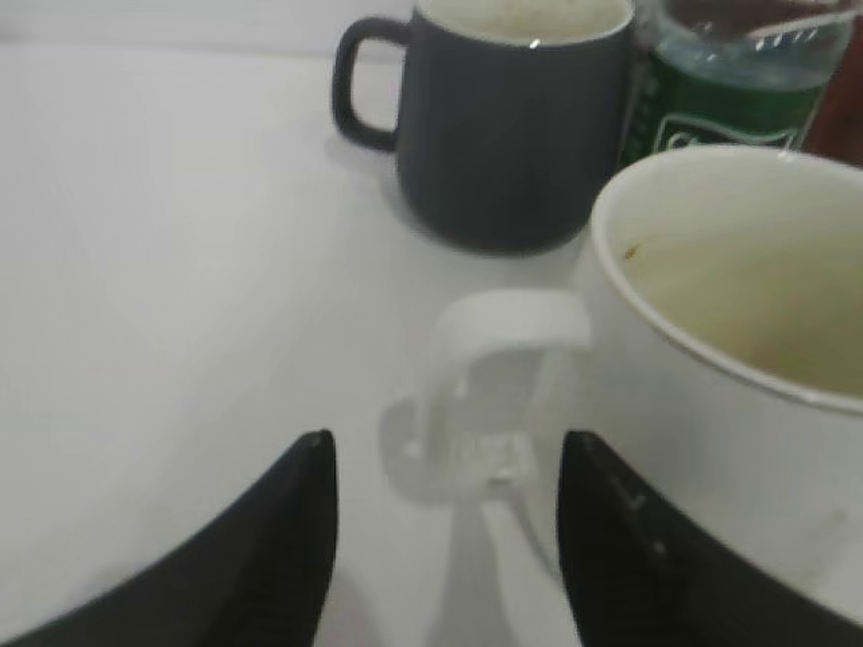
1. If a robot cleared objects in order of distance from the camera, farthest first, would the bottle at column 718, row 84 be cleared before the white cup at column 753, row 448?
yes
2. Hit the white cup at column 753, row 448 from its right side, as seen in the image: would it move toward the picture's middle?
yes
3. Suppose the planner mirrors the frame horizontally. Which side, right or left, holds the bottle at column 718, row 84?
left
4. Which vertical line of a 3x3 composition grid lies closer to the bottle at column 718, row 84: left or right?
right
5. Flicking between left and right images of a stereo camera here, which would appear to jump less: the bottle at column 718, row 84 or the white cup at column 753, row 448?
the bottle
